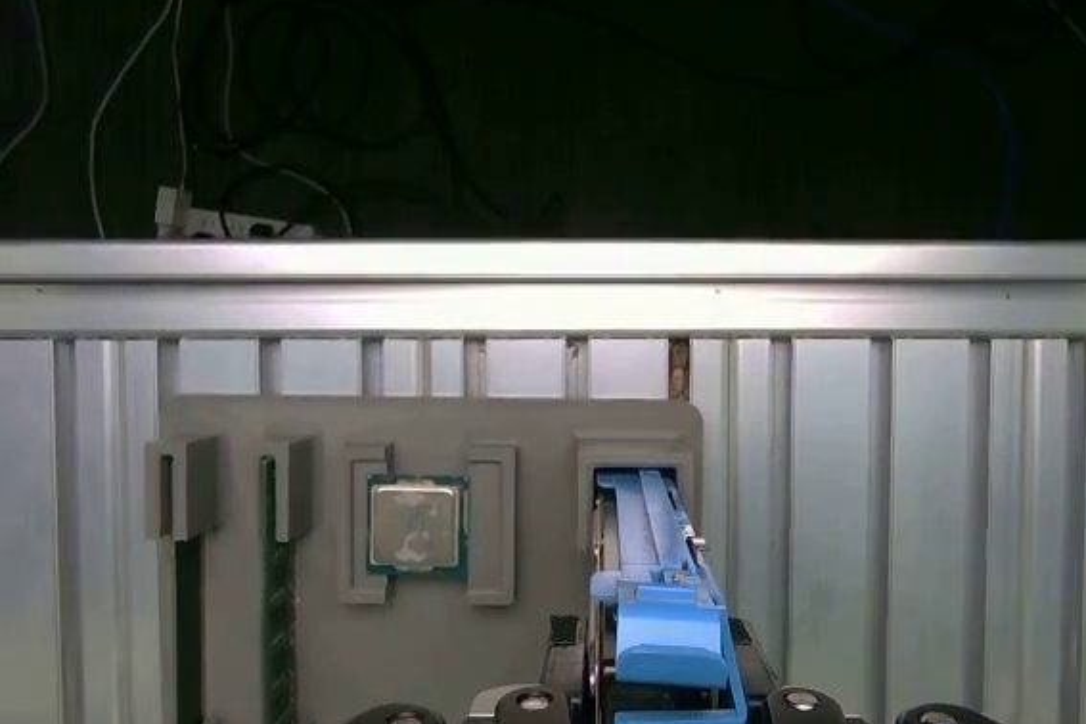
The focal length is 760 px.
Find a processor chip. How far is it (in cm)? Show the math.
Pixel: (414, 512)
Endpoints: (370, 525), (464, 525)
Size in pixels = 464 - 370 = 94 px
True size: about 3.4 cm
Depth = focal length * true size / size in pixels = 760 * 3.4 / 94 = 27.5 cm
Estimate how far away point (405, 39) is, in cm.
110.9
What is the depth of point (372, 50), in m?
1.109
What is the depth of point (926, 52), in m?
1.123
